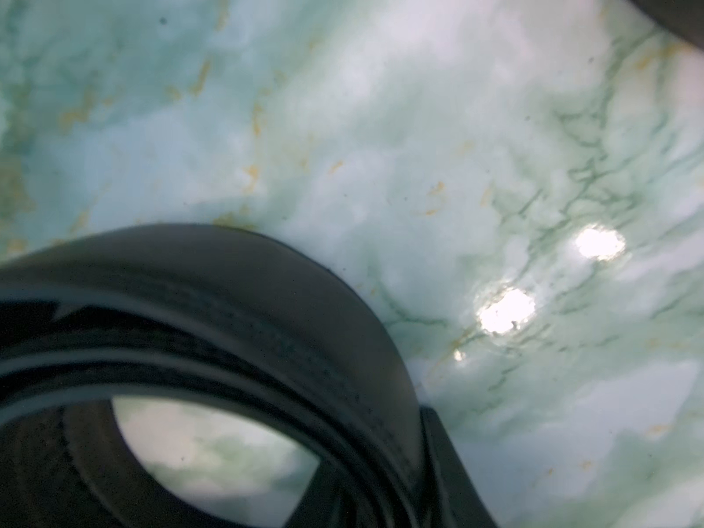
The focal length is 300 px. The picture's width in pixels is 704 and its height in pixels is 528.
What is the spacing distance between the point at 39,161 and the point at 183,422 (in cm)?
8.1

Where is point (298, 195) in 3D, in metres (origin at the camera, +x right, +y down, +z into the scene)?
(-0.013, -0.016, 0.076)

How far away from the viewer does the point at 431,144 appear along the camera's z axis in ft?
0.223

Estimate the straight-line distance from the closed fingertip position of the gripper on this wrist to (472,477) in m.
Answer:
0.038

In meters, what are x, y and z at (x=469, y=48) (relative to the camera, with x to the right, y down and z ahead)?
(0.026, -0.043, 0.061)

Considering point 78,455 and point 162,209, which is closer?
point 162,209

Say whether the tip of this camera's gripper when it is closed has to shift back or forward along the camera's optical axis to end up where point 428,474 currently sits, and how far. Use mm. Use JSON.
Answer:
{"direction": "back", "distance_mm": 22}

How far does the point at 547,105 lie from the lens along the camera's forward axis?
0.203 feet

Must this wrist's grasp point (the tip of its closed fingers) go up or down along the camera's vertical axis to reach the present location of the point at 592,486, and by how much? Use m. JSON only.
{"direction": "down", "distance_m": 0.023}

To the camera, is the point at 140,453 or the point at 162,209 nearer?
the point at 162,209

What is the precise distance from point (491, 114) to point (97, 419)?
0.143m

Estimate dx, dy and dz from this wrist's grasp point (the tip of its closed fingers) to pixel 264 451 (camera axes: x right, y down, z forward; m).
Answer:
(-0.040, 0.011, 0.011)

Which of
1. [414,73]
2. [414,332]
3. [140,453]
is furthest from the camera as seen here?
[140,453]

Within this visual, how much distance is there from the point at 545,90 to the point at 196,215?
8.9cm

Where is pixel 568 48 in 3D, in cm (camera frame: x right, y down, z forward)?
(4.6, -4.3, 5.8)

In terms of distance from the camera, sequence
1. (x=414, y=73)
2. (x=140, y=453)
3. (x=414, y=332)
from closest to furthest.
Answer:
1. (x=414, y=73)
2. (x=414, y=332)
3. (x=140, y=453)

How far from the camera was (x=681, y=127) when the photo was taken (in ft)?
0.195

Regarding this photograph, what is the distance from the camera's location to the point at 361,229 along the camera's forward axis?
0.077 m

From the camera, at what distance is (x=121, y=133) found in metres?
0.076

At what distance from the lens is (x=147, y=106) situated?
74mm

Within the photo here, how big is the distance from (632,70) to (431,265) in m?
0.059

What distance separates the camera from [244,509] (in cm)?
11.8

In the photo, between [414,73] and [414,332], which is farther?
[414,332]

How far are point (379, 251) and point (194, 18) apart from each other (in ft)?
0.207

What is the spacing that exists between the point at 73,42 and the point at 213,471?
4.85 inches

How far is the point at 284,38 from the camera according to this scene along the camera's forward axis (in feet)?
0.214

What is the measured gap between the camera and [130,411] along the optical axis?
10.7 cm
